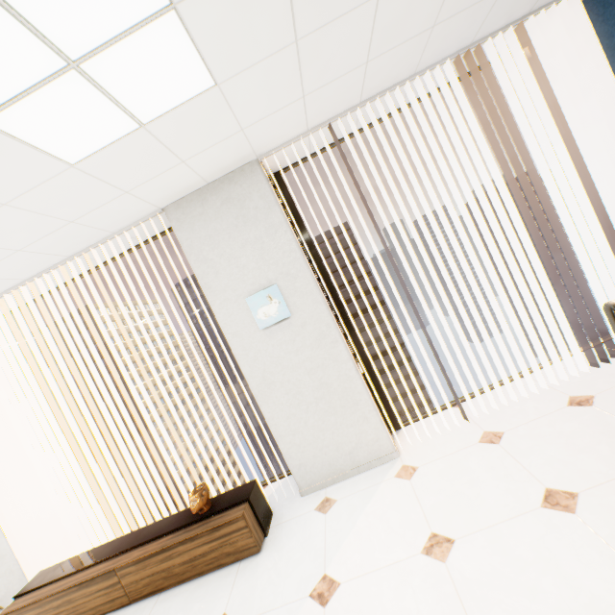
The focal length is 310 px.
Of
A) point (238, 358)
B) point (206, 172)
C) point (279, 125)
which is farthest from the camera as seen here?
point (238, 358)

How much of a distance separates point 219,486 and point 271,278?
302 ft

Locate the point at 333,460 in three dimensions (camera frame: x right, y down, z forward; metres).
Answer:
(0.25, 1.44, 2.88)

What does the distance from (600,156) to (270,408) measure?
3989mm

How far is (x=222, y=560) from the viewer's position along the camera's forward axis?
8.12 ft

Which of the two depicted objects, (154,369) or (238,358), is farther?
(154,369)

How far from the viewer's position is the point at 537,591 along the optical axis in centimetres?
142

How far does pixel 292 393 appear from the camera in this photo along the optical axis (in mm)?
2871

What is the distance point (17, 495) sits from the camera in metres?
3.41

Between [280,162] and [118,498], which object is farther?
[118,498]

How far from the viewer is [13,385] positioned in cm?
6731

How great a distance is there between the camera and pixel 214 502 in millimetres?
2797

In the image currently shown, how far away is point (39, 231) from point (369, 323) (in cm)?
5873

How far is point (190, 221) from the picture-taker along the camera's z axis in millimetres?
2834

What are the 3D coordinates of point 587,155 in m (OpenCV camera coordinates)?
(2.71, -1.47, 2.98)

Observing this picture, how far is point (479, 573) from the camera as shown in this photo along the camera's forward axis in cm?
161

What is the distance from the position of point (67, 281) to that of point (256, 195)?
241 cm

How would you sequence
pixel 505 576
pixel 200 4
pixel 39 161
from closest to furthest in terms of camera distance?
pixel 200 4 < pixel 505 576 < pixel 39 161

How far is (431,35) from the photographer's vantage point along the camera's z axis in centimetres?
221

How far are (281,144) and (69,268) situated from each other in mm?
2478

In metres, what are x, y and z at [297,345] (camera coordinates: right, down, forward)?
(-0.09, 0.35, 2.84)

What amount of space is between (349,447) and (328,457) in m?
0.22
